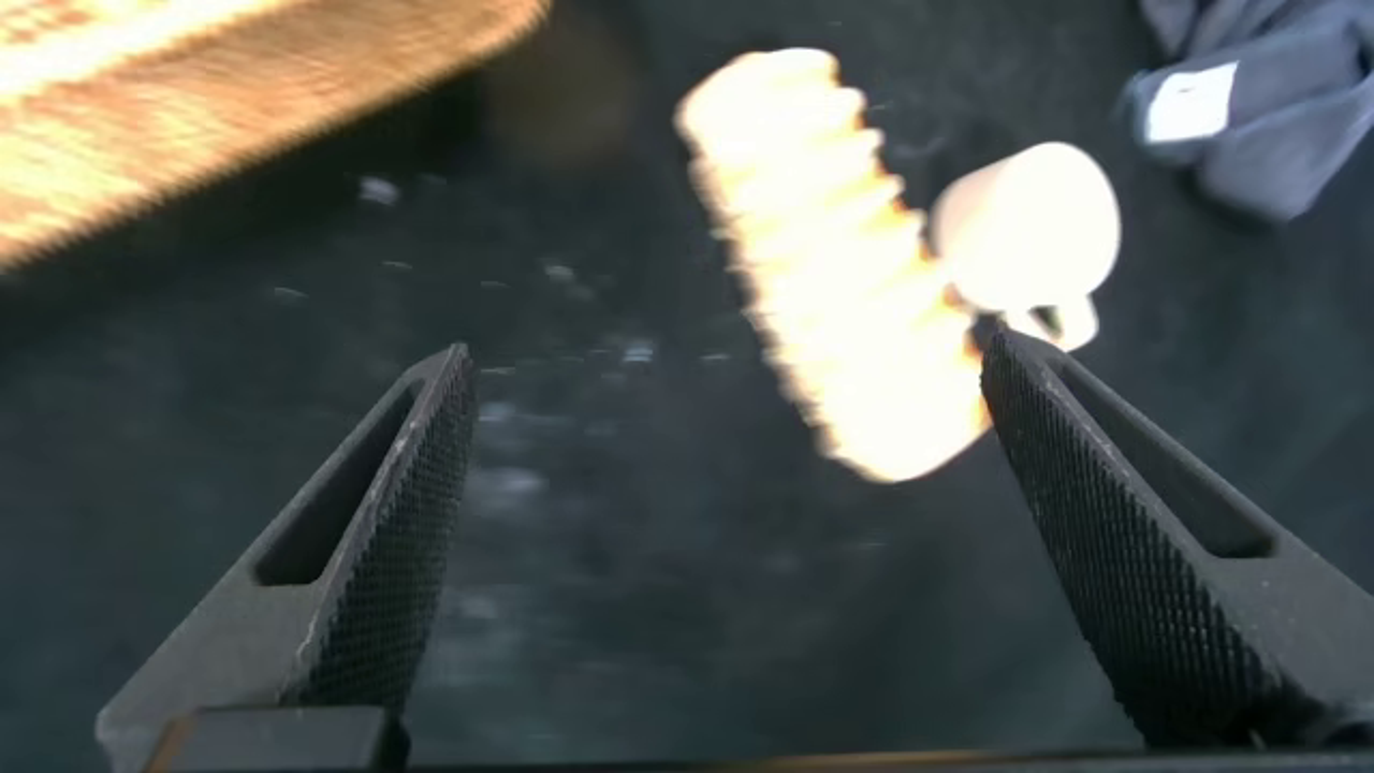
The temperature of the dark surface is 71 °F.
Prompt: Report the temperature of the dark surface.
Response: 71 °F

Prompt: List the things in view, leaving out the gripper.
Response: White mug, bright ridged object, grey cloth, light brown wooden-looking object, dark surface

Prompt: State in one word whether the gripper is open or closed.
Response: Open

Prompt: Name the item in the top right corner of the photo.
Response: Grey folded cloth with a white label

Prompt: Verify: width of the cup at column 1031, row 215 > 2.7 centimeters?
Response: yes

